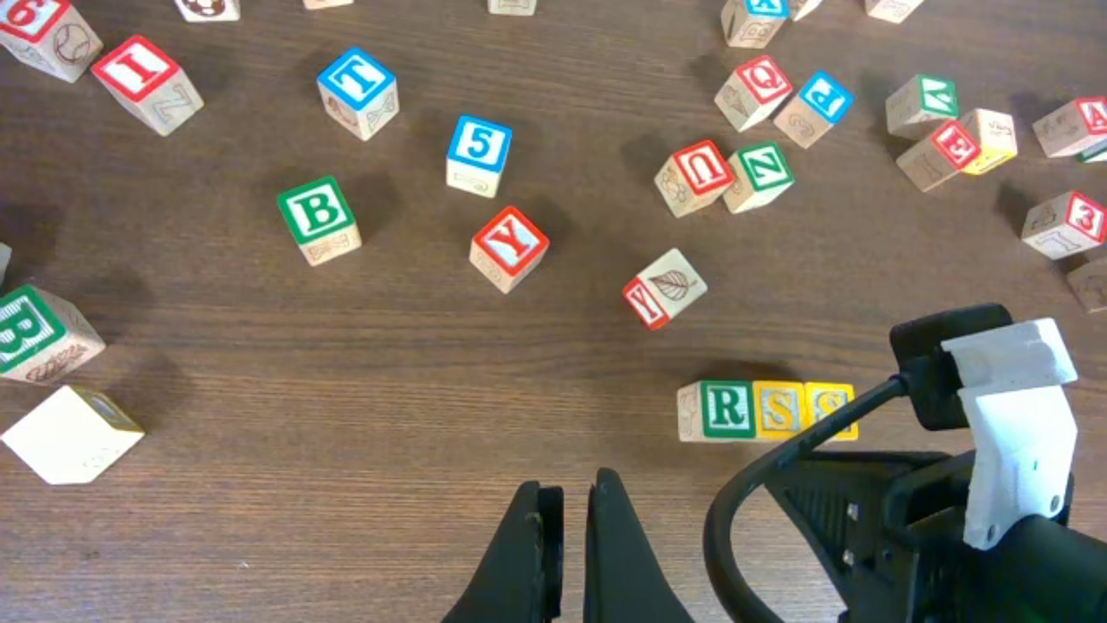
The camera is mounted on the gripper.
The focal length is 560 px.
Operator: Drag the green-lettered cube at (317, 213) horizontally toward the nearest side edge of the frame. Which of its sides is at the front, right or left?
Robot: Left
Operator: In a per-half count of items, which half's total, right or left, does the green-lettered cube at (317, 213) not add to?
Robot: Right
